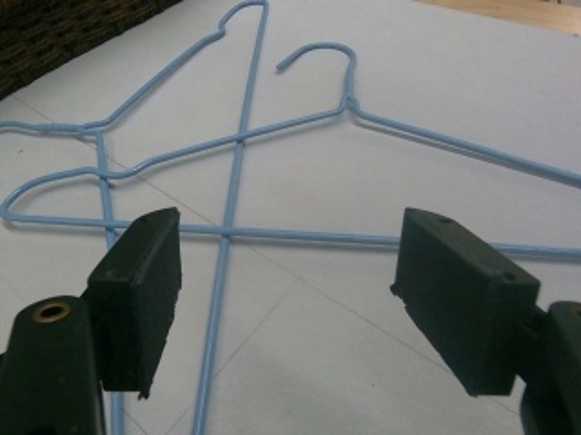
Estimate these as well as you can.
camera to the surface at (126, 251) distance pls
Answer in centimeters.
About 7.5 centimeters.
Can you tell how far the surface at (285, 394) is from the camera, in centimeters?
I'd estimate 15.7 centimeters.
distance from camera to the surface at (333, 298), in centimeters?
18.4 centimeters or so.
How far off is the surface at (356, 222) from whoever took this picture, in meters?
0.212 meters, roughly.
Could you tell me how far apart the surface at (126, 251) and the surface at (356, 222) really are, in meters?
Around 0.152 meters.
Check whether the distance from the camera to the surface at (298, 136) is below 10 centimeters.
No
